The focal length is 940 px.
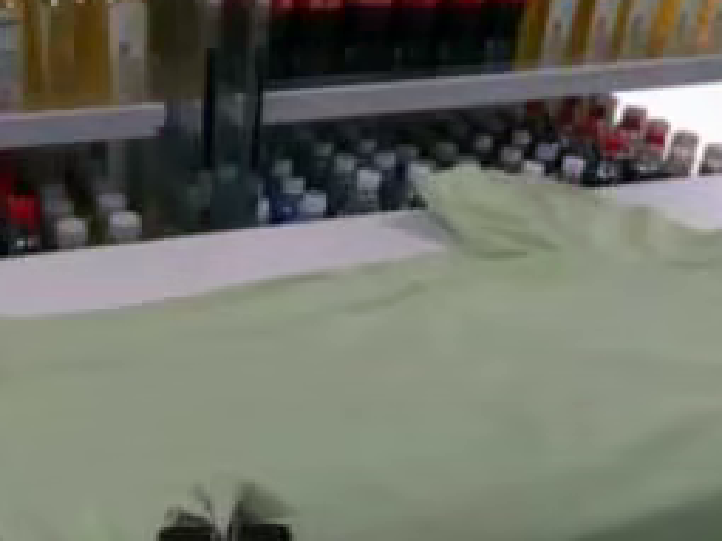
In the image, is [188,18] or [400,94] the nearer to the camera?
[188,18]

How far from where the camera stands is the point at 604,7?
141.0 centimetres

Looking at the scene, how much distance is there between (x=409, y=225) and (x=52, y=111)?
559 millimetres

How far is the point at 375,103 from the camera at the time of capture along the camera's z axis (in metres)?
1.257

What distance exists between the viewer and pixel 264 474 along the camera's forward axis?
15.36 inches

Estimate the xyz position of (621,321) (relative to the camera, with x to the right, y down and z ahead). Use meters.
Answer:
(0.139, 0.029, 0.555)

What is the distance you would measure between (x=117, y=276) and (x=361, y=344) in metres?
0.155

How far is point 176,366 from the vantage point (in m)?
0.461

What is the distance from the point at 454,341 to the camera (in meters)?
0.516

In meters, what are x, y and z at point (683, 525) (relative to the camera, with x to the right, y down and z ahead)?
(0.113, 0.092, 0.361)

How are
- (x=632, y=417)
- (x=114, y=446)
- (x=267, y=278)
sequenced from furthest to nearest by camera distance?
(x=267, y=278) > (x=632, y=417) > (x=114, y=446)

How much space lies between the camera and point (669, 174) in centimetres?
159.5

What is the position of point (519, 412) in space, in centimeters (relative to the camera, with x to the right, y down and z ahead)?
(7.1, 6.6, 45.6)

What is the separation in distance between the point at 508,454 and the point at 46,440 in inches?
7.88

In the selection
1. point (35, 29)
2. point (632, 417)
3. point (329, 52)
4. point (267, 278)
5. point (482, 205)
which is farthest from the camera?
point (329, 52)

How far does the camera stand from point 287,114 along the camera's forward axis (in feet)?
3.934

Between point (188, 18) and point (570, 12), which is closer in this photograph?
point (188, 18)

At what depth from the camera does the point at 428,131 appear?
1.575m

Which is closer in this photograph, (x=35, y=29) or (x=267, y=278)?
(x=267, y=278)

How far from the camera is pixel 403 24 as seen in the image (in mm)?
1267

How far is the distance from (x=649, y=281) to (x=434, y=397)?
0.662 ft

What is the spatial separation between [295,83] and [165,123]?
19.1 centimetres

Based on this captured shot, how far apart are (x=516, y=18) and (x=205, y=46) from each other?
0.506 meters
